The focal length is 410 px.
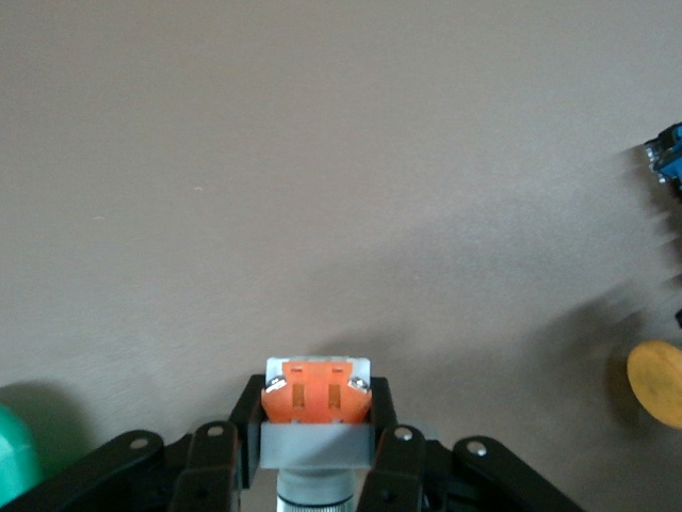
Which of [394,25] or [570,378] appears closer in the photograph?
[570,378]

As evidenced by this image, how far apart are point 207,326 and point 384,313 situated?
8.3 centimetres

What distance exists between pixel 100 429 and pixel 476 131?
230 millimetres

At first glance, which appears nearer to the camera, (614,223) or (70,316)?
(70,316)

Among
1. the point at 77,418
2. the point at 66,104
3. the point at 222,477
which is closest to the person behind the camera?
the point at 222,477

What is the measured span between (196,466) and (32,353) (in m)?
0.138

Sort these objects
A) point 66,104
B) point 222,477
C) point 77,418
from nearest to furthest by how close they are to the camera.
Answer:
point 222,477 < point 77,418 < point 66,104

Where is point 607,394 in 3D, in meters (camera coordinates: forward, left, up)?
(0.199, -0.128, -0.065)

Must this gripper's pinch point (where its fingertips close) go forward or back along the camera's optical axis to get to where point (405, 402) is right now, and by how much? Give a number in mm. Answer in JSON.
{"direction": "forward", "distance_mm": 28}

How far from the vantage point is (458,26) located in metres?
0.225

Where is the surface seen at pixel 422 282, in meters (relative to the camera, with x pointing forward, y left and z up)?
(0.201, -0.038, -0.010)

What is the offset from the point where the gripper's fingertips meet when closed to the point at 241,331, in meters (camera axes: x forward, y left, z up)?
(0.028, 0.038, 0.029)

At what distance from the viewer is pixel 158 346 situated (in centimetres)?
18.8

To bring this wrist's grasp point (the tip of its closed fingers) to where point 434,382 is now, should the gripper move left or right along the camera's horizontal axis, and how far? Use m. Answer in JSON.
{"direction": "right", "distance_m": 0.053}

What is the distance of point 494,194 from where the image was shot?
8.31 inches

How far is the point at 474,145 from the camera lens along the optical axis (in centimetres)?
21.4

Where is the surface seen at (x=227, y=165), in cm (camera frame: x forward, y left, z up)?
(20.4, 5.8, 4.7)

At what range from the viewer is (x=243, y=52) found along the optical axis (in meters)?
0.214

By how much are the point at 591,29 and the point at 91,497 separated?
0.990ft

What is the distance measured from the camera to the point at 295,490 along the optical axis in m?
0.132

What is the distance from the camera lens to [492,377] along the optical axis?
7.74 inches

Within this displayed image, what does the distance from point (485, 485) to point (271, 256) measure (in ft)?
0.440

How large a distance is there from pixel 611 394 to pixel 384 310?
0.118m

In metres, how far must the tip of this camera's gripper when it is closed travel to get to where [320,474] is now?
0.033

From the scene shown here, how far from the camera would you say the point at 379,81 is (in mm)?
217

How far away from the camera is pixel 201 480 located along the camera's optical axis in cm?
8.9
